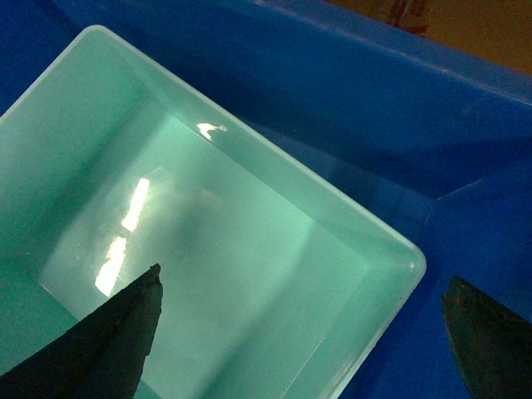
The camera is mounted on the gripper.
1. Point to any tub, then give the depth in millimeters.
(208,250), 320 millimeters
